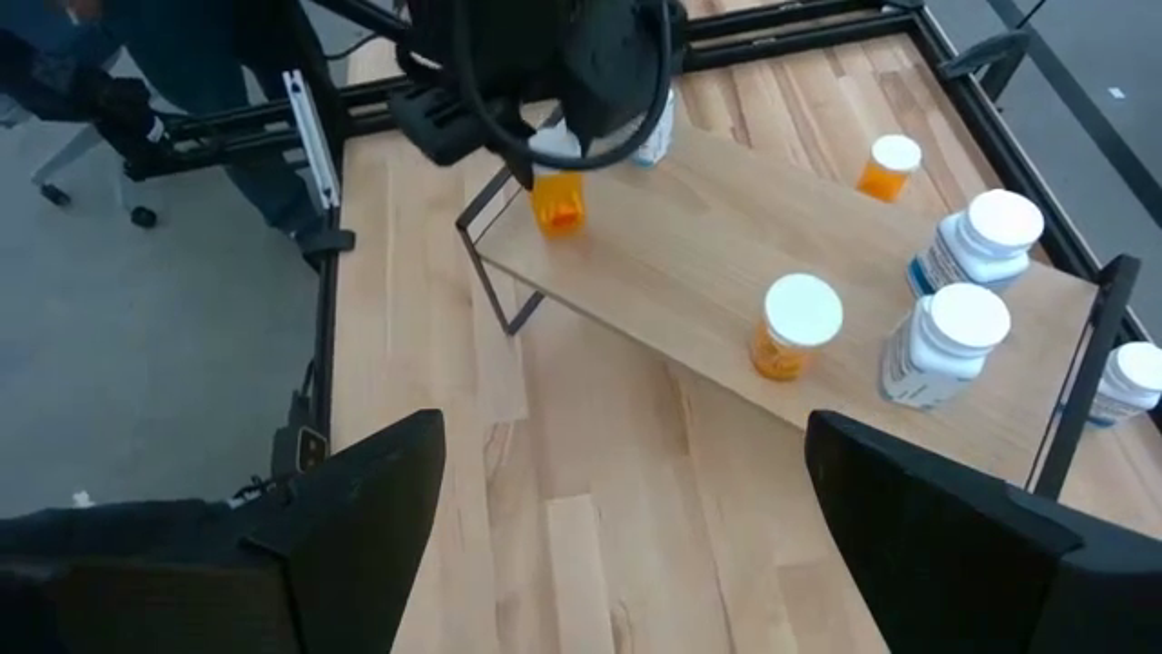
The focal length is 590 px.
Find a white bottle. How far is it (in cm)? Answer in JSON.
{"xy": [954, 327], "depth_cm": 31.2}
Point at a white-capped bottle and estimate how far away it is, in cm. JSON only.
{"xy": [1128, 396], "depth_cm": 44.0}
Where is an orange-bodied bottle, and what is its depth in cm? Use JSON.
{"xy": [551, 188], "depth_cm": 41.9}
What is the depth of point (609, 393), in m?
0.556
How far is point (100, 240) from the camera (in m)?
1.865
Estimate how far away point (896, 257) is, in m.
0.422
